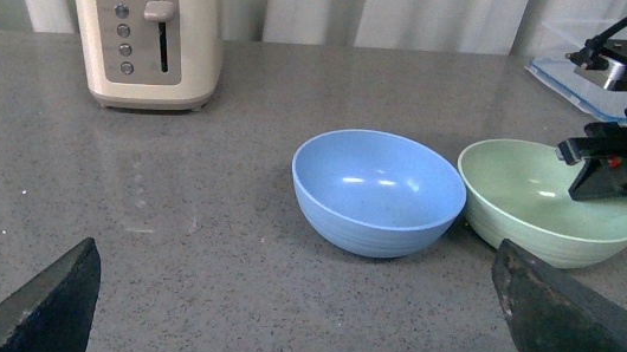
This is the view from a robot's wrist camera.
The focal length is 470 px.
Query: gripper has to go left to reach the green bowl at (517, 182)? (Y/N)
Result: N
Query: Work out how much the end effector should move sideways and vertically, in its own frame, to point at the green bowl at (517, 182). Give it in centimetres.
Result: 23.5 centimetres to the right, 16.2 centimetres down
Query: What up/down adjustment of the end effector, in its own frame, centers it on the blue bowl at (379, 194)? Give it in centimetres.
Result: 16.4 centimetres down
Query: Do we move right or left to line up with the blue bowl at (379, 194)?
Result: right
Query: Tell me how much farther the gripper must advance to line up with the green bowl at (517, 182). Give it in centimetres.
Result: 27.7 centimetres
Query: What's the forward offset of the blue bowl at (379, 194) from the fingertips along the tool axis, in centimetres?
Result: 26.2 centimetres
